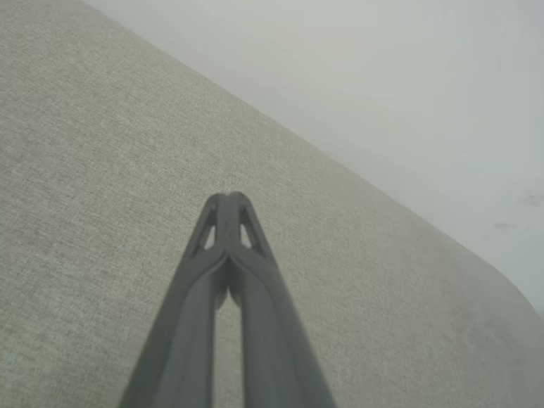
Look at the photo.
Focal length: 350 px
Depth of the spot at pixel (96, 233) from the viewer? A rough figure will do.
Depth: 0.19 m.
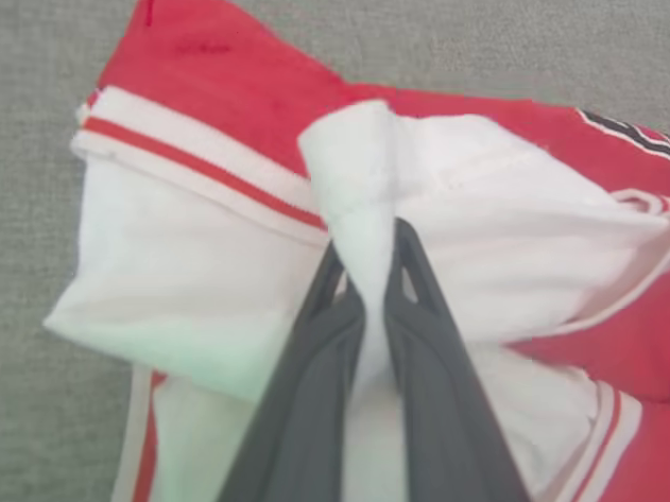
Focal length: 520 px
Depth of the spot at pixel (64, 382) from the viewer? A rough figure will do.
Depth: 0.14 m.
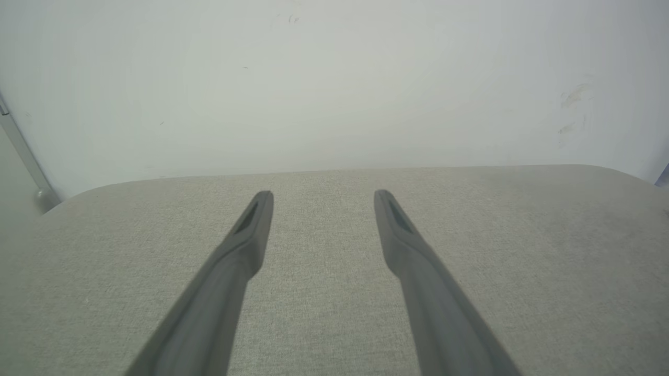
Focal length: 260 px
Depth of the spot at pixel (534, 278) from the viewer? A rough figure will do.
Depth: 0.25 m.
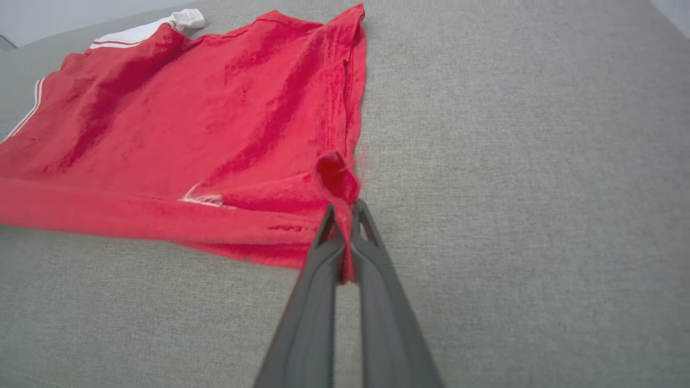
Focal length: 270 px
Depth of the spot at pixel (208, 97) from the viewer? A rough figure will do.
Depth: 0.24 m.
